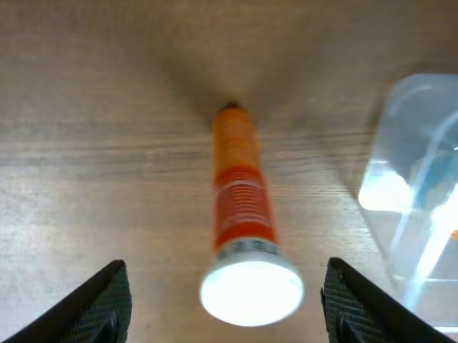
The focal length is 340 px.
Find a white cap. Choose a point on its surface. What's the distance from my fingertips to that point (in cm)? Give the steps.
Where the fingertips would meet: at (227, 276), depth ≈ 9.5 cm
White cap: at (251, 285), depth ≈ 11.6 cm
Forward = object depth - fingertip depth = 11.6 - 9.5 = 2.1 cm
Right of the fingertips ≈ 0.8 cm
Down from the fingertips ≈ 1.0 cm
Straight-line distance = √(forward² + right² + down²) = √(2.1² + 0.8² + 1.0²) = 2.5 cm
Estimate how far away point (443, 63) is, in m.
0.219
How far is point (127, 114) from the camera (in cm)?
23.3
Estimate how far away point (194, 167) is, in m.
0.254
